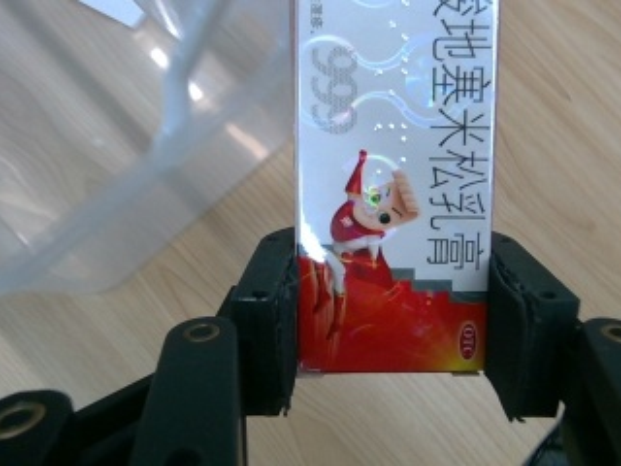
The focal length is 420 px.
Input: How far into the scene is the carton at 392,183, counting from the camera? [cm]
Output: Approx. 8.5 cm.
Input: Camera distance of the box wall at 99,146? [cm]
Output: Approx. 26.4 cm.
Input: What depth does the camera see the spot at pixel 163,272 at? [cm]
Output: Approx. 25.2 cm.
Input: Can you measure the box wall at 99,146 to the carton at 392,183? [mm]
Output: Approx. 232 mm.
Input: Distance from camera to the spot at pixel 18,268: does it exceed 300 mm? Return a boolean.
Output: False
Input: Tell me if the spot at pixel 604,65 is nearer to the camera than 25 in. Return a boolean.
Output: True
